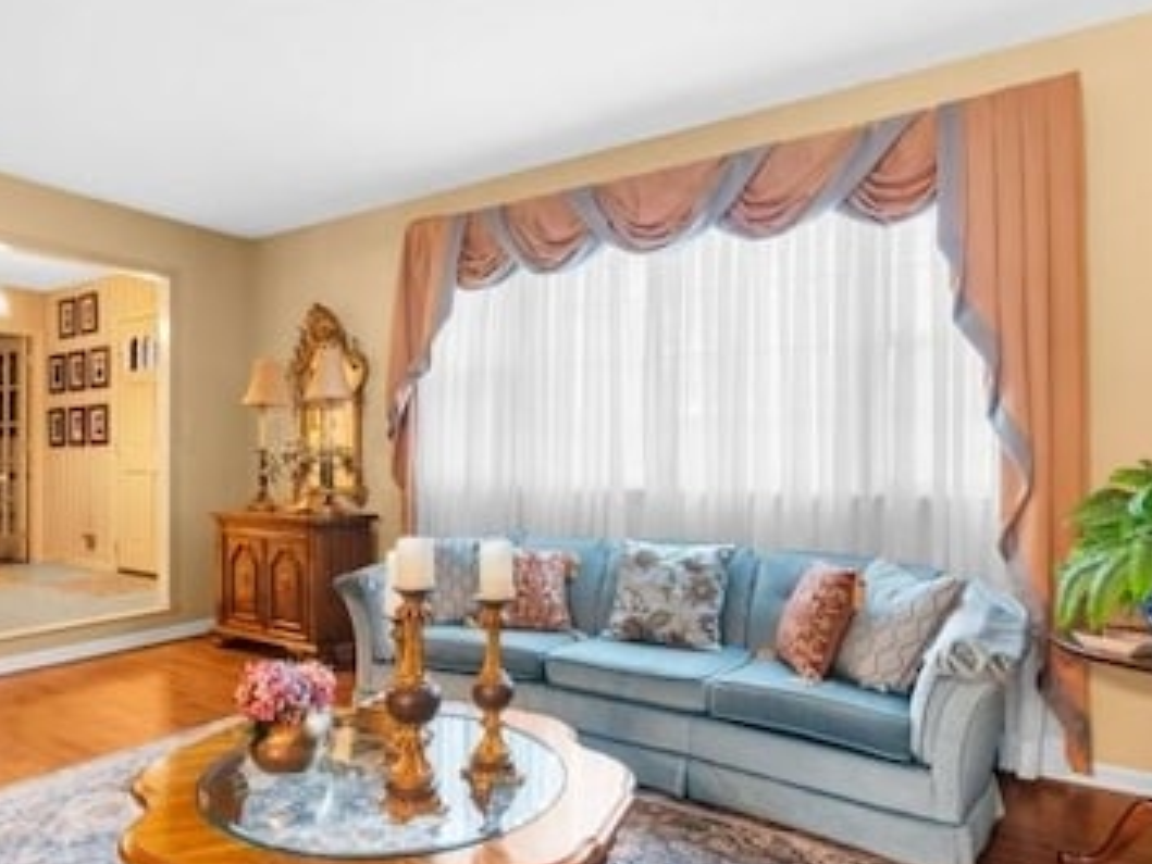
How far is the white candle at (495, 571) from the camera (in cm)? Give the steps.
Endpoints: (498, 538), (495, 603)
Actual span ≈ 15.9 cm
Span in the image = √((498 − 495)² + (603 − 538)²) = 65 px
Focal length ≈ 860 px
Depth = focal length × actual span ÷ span in the image = 860 × 15.9 ÷ 65 = 210.4 cm
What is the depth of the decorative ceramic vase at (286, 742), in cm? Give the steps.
Endpoints: (249, 745), (316, 745)
Actual span ≈ 16.2 cm
Span in the image = 316 − 249 = 67 px
Depth = focal length × actual span ÷ span in the image = 860 × 16.2 ÷ 67 = 207.9 cm
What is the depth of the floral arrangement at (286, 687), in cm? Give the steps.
Endpoints: (235, 690), (337, 690)
Actual span ≈ 24.4 cm
Span in the image = 337 − 235 = 102 px
Depth = focal length × actual span ÷ span in the image = 860 × 24.4 ÷ 102 = 205.7 cm
